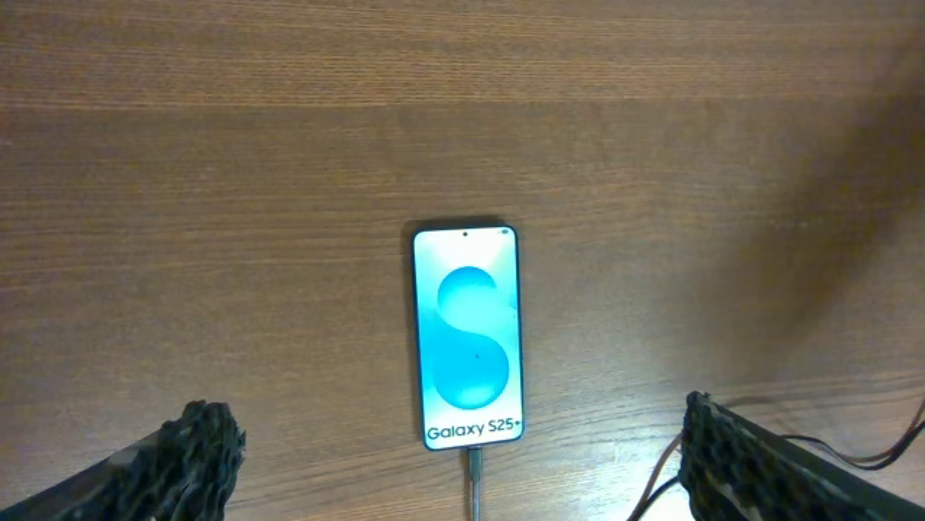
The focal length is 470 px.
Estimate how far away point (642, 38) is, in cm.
35.3
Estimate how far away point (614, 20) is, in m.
0.348
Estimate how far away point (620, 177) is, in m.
0.357
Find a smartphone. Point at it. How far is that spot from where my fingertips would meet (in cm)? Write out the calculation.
Where the fingertips would meet: at (458, 427), depth ≈ 9.5 cm
Smartphone: at (464, 258), depth ≈ 32.6 cm
Ahead = object depth − fingertip depth = 32.6 − 9.5 = 23.1 cm
Right of the fingertips ≈ 0.2 cm
Down from the fingertips ≈ -3.6 cm
Total distance = √(ahead² + right² + down²) = √(23.1² + 0.2² + (-3.6)²) = 23.4 cm
